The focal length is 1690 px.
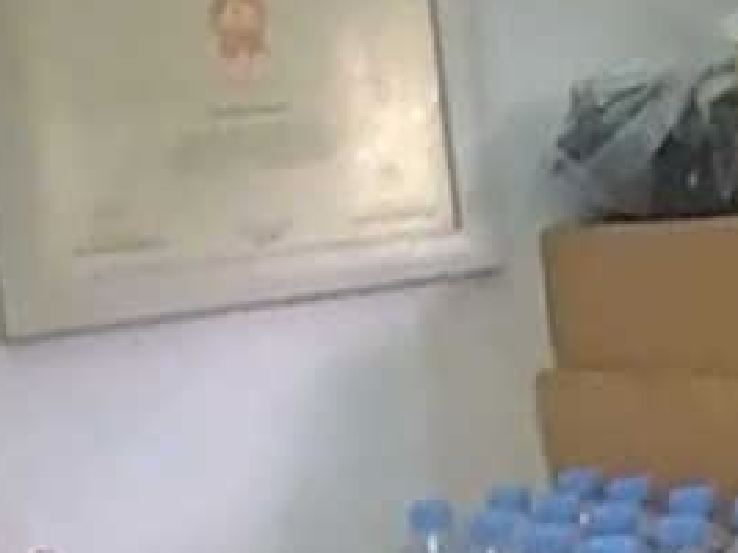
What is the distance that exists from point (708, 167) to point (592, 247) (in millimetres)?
90

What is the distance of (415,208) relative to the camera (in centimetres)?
113.4

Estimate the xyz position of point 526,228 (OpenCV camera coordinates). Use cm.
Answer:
(10.9, -3.3, 116.8)

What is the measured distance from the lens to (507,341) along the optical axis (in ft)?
3.84

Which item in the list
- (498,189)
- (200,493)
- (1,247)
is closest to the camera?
(1,247)

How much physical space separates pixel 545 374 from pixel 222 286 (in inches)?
9.94

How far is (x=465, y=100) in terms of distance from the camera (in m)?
1.15

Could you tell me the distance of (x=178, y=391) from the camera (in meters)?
1.04

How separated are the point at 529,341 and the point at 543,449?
7.6 cm

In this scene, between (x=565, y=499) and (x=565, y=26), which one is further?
(x=565, y=26)

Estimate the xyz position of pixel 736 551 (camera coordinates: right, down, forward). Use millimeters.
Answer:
(201, 150, 920)

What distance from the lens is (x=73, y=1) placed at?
1.00 meters

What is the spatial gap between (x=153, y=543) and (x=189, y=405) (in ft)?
0.29

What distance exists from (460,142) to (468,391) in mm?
170

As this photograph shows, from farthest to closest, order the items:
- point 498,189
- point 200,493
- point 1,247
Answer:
point 498,189, point 200,493, point 1,247

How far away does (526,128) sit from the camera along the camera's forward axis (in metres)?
1.17

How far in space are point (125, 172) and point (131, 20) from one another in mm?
91

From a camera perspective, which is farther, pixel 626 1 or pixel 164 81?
pixel 626 1

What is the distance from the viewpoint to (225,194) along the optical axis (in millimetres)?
1051

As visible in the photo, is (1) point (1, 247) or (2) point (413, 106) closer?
(1) point (1, 247)

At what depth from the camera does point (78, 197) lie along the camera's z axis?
0.99m

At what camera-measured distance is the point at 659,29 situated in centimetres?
118.9

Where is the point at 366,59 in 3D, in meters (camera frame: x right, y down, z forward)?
(-0.002, -0.142, 1.115)
